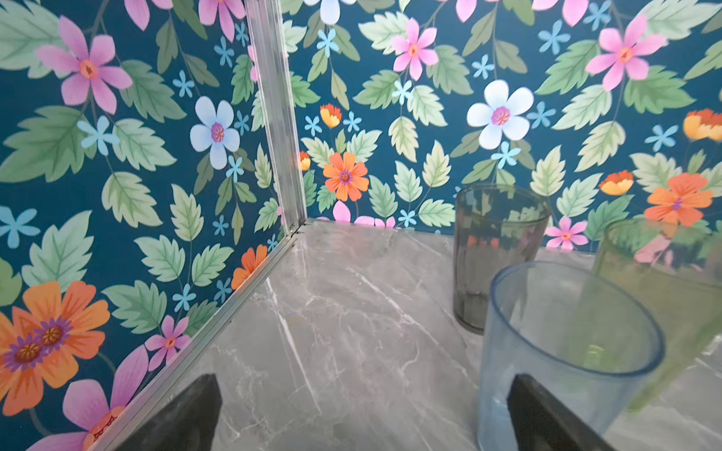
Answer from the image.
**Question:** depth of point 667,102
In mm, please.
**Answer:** 372 mm, roughly.

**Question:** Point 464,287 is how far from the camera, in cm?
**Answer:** About 31.3 cm from the camera.

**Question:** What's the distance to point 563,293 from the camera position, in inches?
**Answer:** The depth is 7.9 in.

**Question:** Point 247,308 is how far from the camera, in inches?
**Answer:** It's about 15.0 in away.

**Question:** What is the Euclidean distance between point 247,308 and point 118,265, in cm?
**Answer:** roughly 13.9 cm

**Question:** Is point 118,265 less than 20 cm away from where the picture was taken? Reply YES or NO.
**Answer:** NO.

